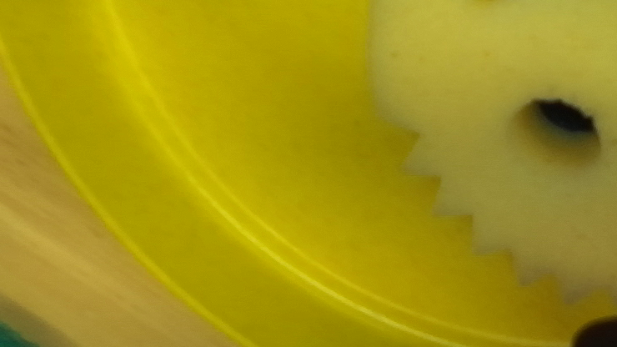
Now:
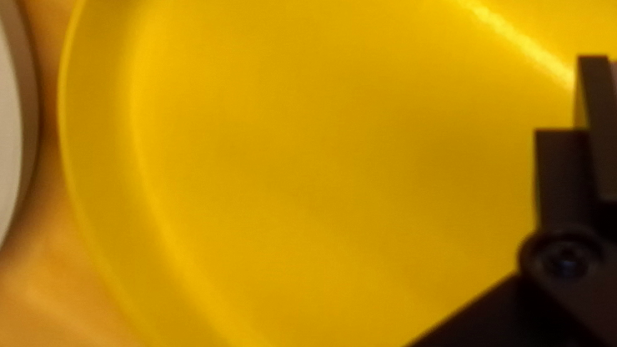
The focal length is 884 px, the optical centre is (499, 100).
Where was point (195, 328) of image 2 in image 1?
[172, 199]
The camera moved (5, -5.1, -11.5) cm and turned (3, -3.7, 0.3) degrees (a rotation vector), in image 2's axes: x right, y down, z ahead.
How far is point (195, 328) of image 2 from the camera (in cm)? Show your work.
Same point in image 1: (172, 199)
Lens distortion: small
With the camera's turn undone = (172, 199) rotated by (-3, 3.7, -0.3) degrees = (234, 245)
Disparity in y = 245 - 328 = -83 px
Pixels from centre = 245 - 100 = 145 px
Depth = (focal length * move down - pixels from centre * move ahead) / disparity = (884 * (-5.1) - 145 * (-11.5)) / (-83) = (-4508.4 - (-1667.5)) / (-83) = -2840.9 / (-83) = 34.2 cm
